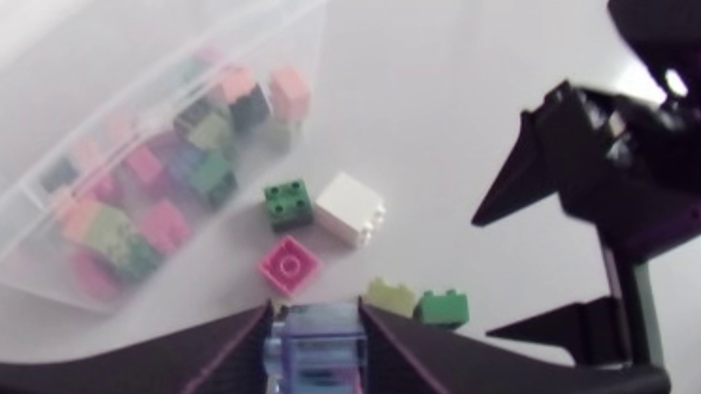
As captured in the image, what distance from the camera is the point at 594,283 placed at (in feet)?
1.014

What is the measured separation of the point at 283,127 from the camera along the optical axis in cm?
31.6

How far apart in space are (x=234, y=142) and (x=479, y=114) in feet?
0.762

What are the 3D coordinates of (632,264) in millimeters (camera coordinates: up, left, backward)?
(-30, -130, -164)

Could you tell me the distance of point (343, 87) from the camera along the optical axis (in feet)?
1.291

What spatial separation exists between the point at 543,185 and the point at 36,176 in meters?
0.247

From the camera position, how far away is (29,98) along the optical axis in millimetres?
256

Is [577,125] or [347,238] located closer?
[577,125]

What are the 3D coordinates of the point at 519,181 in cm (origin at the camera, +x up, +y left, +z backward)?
(0.9, -9.5, -22.8)

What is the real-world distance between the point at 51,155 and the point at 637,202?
24.0 centimetres

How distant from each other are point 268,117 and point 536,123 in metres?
0.173

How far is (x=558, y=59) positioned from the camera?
1.421 ft

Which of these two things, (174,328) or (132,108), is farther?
(174,328)

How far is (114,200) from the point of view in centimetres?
20.2

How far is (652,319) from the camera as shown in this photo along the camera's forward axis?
0.153 metres

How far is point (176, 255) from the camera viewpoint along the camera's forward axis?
0.307m

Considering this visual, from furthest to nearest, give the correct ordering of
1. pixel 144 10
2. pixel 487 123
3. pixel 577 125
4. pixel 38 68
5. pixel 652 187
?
1. pixel 487 123
2. pixel 144 10
3. pixel 38 68
4. pixel 577 125
5. pixel 652 187

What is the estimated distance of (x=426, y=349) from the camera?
6.9cm

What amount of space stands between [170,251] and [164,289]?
1.15 inches

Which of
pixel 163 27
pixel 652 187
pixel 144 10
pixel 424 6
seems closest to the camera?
pixel 652 187

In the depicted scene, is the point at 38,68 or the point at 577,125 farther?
the point at 38,68

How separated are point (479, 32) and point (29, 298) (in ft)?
1.719

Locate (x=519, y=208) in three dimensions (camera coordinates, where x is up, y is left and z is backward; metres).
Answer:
(-0.006, -0.101, -0.241)
